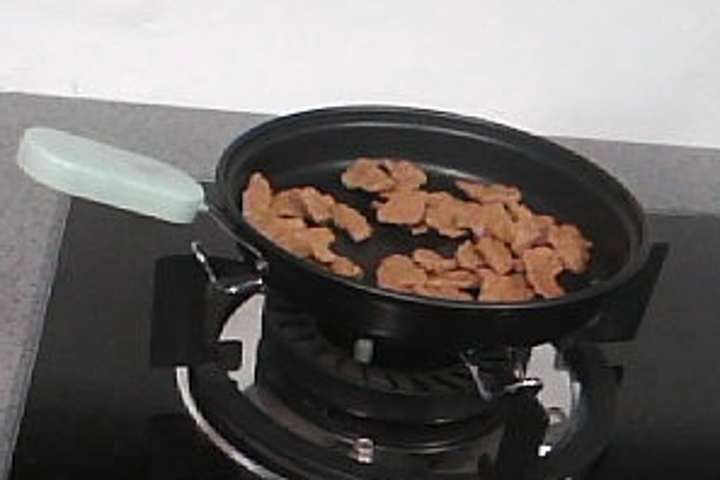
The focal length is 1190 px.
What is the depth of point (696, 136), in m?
0.742
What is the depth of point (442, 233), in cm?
47.3
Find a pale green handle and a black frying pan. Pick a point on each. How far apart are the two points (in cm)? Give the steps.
Pale green handle: at (83, 168), depth ~ 37.5 cm
Black frying pan: at (304, 146), depth ~ 49.7 cm
Gap across the image ~ 7.9 cm
Depth gap = 49.7 - 37.5 = 12.2 cm
Distance = sqrt(gap across the image**2 + depth gap**2) = sqrt(7.9**2 + 12.2**2) = 14.5 cm
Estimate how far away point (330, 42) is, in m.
0.692
